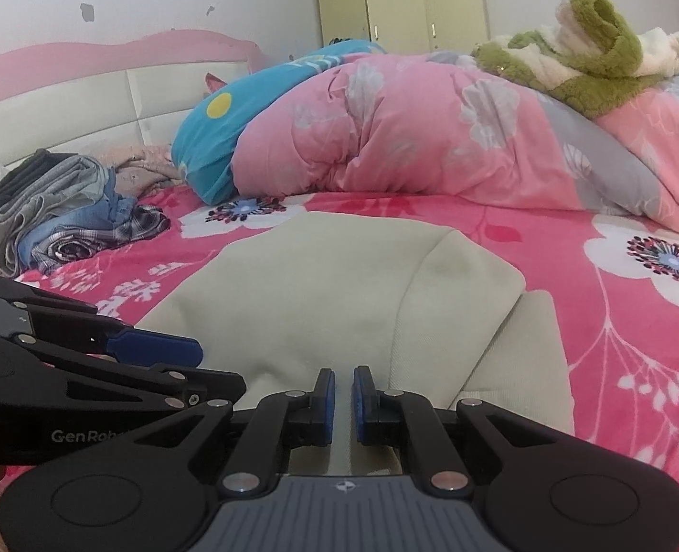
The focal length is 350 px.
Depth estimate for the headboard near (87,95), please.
30.5 inches

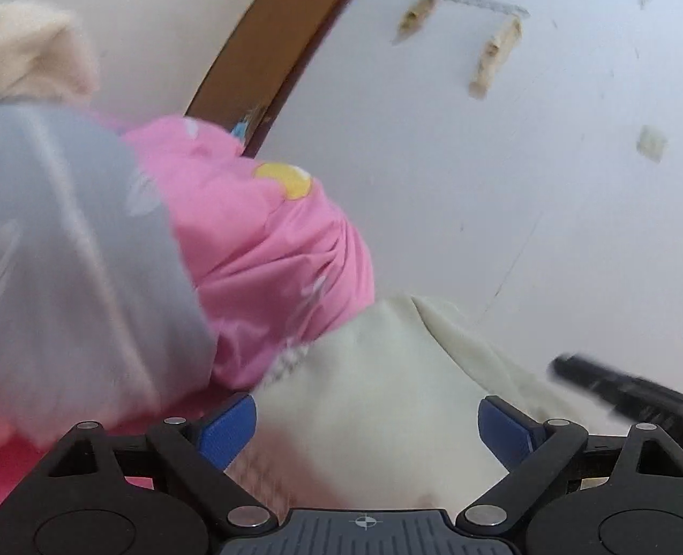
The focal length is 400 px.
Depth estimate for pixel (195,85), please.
83.4 inches

